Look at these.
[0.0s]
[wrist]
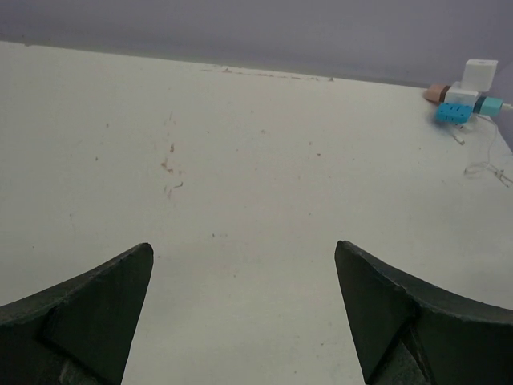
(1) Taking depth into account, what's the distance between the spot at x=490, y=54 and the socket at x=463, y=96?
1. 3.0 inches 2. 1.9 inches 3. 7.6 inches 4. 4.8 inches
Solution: 3
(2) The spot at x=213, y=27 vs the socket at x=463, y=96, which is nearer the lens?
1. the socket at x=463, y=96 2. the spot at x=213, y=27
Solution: 2
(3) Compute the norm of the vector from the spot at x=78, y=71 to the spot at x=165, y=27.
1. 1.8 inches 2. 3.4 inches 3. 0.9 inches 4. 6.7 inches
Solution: 4
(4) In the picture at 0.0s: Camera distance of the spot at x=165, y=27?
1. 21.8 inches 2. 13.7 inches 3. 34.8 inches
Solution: 1
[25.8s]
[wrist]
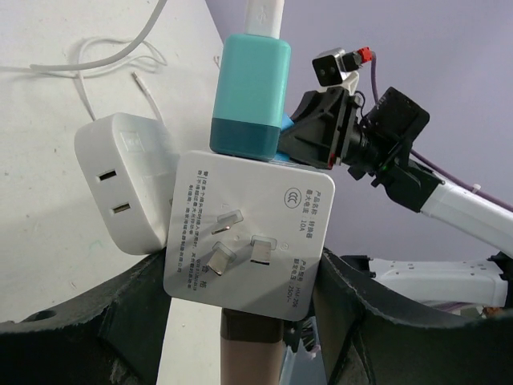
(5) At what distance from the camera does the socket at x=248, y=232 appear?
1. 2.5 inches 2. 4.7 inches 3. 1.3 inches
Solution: 2
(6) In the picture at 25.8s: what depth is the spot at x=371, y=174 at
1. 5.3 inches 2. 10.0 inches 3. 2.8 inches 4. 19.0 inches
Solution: 4
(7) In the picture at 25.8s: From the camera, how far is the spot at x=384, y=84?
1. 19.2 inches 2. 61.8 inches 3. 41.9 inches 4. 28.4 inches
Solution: 4
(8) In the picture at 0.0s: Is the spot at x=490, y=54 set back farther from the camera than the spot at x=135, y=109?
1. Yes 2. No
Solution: 1
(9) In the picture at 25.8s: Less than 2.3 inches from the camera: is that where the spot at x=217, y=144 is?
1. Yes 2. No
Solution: 2
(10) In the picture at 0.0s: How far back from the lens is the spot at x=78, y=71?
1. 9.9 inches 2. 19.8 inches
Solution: 2
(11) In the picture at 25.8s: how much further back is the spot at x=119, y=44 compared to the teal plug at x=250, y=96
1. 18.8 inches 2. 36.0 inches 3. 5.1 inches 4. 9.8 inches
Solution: 4
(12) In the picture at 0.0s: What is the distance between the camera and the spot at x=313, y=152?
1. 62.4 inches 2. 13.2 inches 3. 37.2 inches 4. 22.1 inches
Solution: 4
